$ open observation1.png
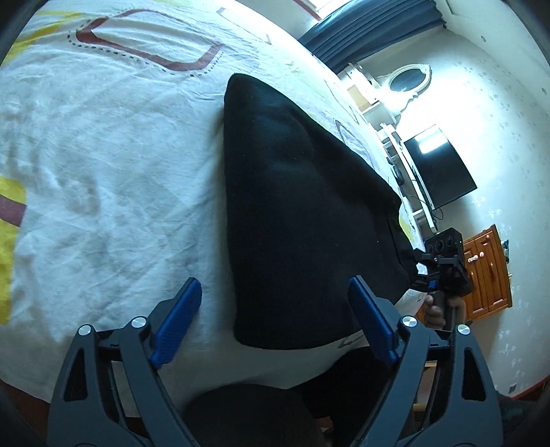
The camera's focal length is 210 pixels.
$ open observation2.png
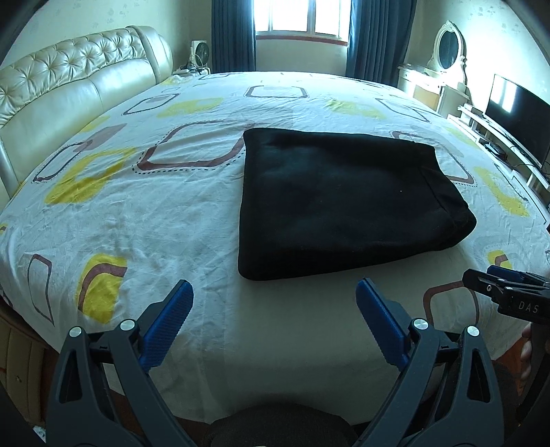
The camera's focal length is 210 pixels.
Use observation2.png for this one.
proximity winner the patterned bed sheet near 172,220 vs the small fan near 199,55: The patterned bed sheet.
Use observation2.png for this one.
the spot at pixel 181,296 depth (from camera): 3.8 in.
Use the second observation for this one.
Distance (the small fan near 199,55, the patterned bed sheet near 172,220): 105.0 in.
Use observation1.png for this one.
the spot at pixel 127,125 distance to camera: 4.6 in.
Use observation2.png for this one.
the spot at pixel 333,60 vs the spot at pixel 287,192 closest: The spot at pixel 287,192.
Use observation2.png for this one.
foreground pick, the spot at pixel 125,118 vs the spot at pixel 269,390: The spot at pixel 269,390.
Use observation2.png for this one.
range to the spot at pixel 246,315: 6.6 in.
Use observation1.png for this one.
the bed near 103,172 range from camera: 3.8 in.
